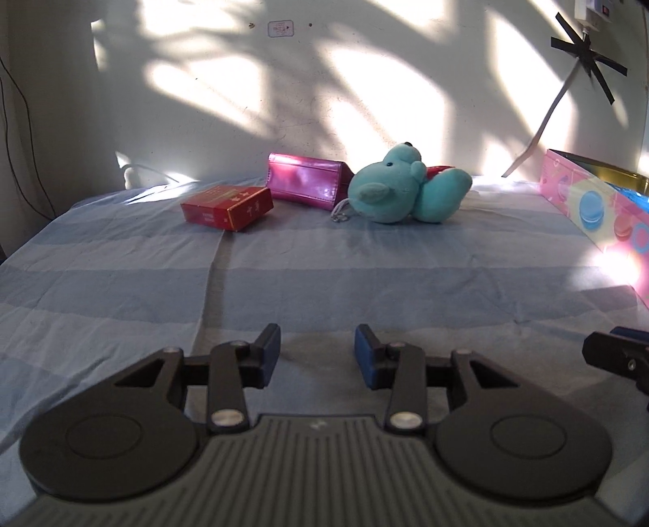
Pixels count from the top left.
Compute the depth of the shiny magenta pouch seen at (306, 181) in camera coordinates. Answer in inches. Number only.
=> 12.3
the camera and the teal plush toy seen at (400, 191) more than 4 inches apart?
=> yes
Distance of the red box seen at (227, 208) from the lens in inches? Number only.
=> 10.3
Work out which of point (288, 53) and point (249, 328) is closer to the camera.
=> point (249, 328)
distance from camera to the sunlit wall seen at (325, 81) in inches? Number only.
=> 13.9
